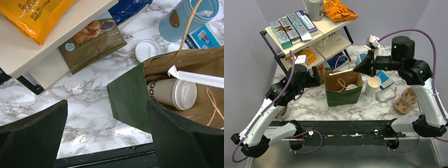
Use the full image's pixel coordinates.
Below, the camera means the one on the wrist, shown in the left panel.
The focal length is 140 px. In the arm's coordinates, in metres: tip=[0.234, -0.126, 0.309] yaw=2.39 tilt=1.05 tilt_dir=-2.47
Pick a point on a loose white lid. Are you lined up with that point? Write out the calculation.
Loose white lid: pixel (147, 50)
Spot straight below the gripper: (87, 105)
Error right in the picture ≈ 0.202 m
Error up in the picture ≈ 0.192 m
Picture right, in the arm's axes = (cos(yaw), sin(yaw)) = (cos(2.39), sin(2.39)) = (-0.731, 0.683)
Picture up, in the arm's axes = (-sin(yaw), cos(yaw)) = (-0.683, -0.731)
Move = error right × picture right + error up × picture up = 0.202 × (-0.731, 0.683) + 0.192 × (-0.683, -0.731) = (-0.279, -0.002) m
New position = tip + move = (0.234, -0.126) + (-0.279, -0.002) = (-0.045, -0.128) m
Distance to move = √((-0.279)² + (-0.002)²) = 0.279 m
Lined up (within 0.02 m)? 0.279 ≥ 0.02, so no
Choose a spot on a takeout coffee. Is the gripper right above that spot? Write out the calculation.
Takeout coffee: pixel (173, 92)
Spot straight below the gripper: (87, 105)
Error right in the picture ≈ 0.195 m
Error up in the picture ≈ 0.029 m
Picture right, in the arm's axes = (cos(yaw), sin(yaw)) = (cos(2.39), sin(2.39)) = (-0.731, 0.683)
Picture up, in the arm's axes = (-sin(yaw), cos(yaw)) = (-0.683, -0.731)
Move = error right × picture right + error up × picture up = 0.195 × (-0.731, 0.683) + 0.029 × (-0.683, -0.731) = (-0.162, 0.112) m
New position = tip + move = (0.234, -0.126) + (-0.162, 0.112) = (0.072, -0.014) m
Distance to move = √((-0.162)² + 0.112²) = 0.197 m
Lined up (within 0.02 m)? 0.197 ≥ 0.02, so no
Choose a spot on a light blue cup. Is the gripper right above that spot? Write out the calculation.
Light blue cup: pixel (182, 17)
Spot straight below the gripper: (87, 105)
Error right in the picture ≈ 0.271 m
Error up in the picture ≈ 0.264 m
Picture right, in the arm's axes = (cos(yaw), sin(yaw)) = (cos(2.39), sin(2.39)) = (-0.731, 0.683)
Picture up, in the arm's axes = (-sin(yaw), cos(yaw)) = (-0.683, -0.731)
Move = error right × picture right + error up × picture up = 0.271 × (-0.731, 0.683) + 0.264 × (-0.683, -0.731) = (-0.378, -0.008) m
New position = tip + move = (0.234, -0.126) + (-0.378, -0.008) = (-0.144, -0.134) m
Distance to move = √((-0.378)² + (-0.008)²) = 0.378 m
Lined up (within 0.02 m)? 0.378 ≥ 0.02, so no
